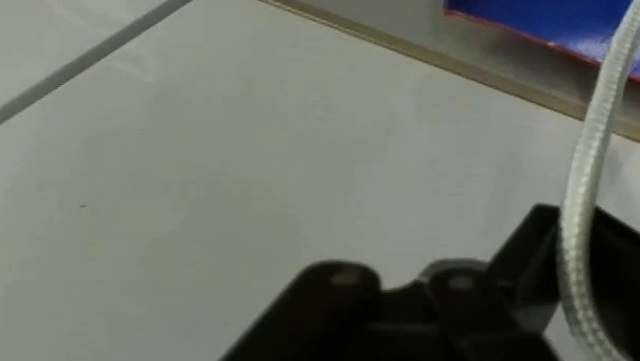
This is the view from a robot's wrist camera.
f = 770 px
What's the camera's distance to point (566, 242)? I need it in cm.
14.7 cm

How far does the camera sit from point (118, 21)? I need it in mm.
322 mm

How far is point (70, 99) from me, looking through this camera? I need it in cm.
28.6 cm

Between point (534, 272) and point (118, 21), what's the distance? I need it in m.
0.234 m

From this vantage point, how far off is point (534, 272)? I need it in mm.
137 mm

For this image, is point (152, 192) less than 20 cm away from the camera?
no

